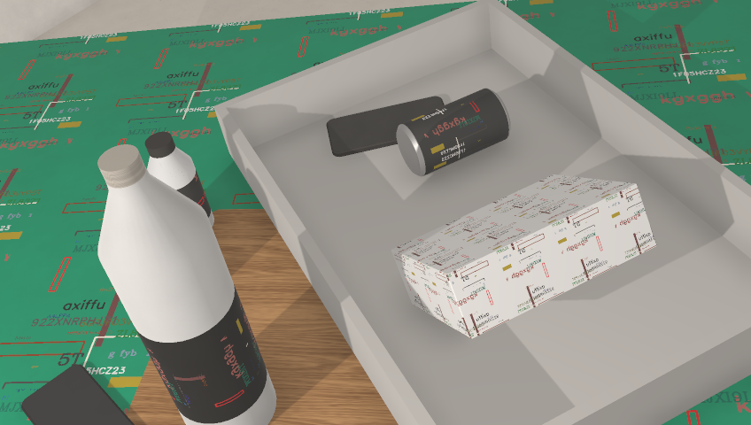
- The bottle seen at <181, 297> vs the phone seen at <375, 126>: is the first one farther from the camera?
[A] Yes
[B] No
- [B] No
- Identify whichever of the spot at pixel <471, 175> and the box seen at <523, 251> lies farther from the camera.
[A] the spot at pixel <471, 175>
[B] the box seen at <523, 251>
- [A] the spot at pixel <471, 175>
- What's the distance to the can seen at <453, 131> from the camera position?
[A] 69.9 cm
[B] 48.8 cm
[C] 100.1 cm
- [C] 100.1 cm
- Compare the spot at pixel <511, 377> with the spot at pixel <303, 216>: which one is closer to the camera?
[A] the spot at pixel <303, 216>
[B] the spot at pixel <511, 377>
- [B] the spot at pixel <511, 377>
